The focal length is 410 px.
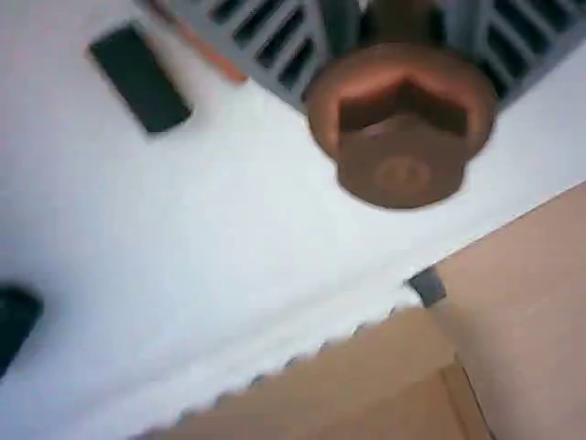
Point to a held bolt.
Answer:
(400, 128)

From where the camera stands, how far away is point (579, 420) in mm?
232
